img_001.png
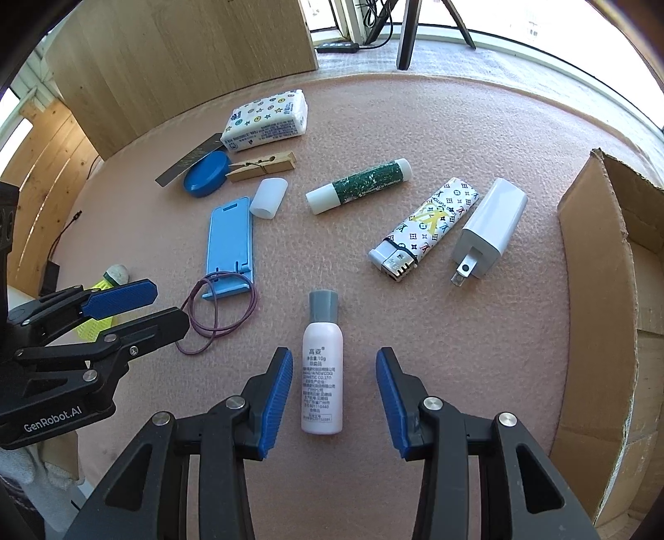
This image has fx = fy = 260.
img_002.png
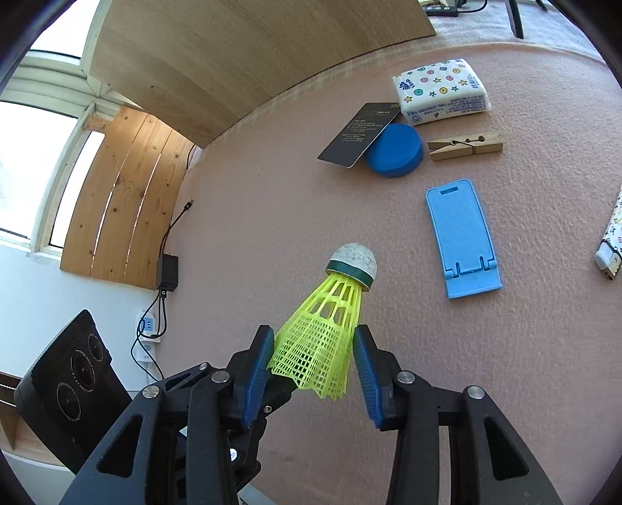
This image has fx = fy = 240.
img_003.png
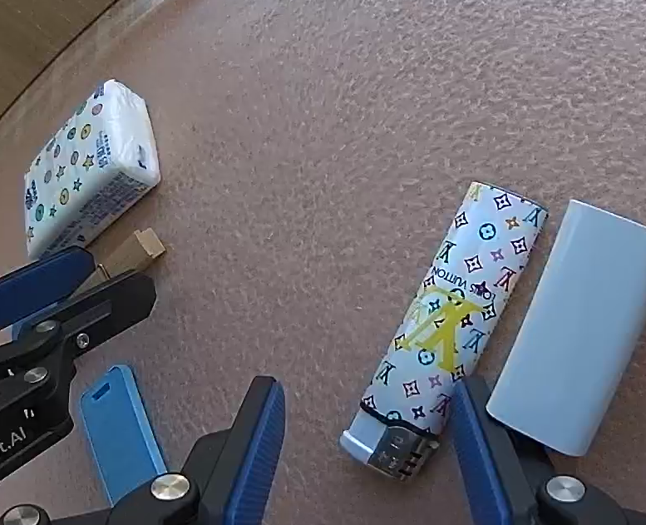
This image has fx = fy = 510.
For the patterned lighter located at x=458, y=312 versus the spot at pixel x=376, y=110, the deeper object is the spot at pixel x=376, y=110.
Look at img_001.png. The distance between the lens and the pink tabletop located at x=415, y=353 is thirteen centimetres.
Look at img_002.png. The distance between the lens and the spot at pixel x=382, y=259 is seventeen centimetres.
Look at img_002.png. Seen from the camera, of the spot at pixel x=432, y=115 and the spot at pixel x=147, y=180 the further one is the spot at pixel x=147, y=180.
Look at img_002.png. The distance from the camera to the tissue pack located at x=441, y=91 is twelve centimetres.
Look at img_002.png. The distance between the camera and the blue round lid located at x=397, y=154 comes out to sixteen centimetres.
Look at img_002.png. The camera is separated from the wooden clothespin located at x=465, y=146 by twelve centimetres.
